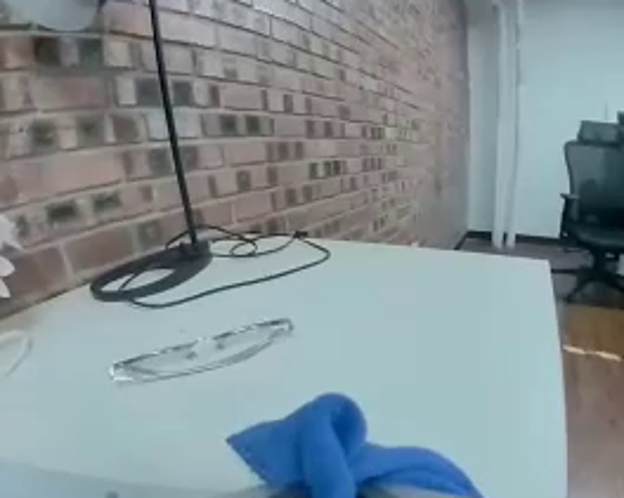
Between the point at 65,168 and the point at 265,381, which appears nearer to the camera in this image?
the point at 265,381

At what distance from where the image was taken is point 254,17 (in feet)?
2.537

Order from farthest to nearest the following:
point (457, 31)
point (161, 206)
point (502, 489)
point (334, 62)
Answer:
point (457, 31) → point (334, 62) → point (161, 206) → point (502, 489)

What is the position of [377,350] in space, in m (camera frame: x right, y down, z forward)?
(0.051, 0.079, 0.266)

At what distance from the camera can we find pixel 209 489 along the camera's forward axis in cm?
14.8

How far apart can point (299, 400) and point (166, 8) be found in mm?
705

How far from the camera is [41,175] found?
1.459 feet

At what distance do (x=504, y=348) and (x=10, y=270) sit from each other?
0.485m

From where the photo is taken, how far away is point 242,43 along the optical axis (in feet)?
2.475

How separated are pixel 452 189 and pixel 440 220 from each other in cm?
43.0

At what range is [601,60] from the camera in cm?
245.5

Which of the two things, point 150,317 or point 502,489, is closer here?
point 502,489

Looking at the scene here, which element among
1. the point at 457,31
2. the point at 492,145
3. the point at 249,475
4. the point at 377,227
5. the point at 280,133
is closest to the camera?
the point at 249,475

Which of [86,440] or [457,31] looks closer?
[86,440]

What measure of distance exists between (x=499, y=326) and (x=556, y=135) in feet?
11.386

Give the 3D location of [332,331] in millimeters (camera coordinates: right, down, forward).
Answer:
(17, 72, 304)

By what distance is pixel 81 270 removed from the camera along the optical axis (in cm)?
50.4

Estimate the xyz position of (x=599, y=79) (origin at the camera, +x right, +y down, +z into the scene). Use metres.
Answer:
(2.498, -1.617, 2.512)

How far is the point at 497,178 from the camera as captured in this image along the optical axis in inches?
122.57

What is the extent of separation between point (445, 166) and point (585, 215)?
42.48 inches

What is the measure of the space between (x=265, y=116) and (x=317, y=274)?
0.538m

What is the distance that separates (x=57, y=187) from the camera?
46.7cm

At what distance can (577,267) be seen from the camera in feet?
7.967
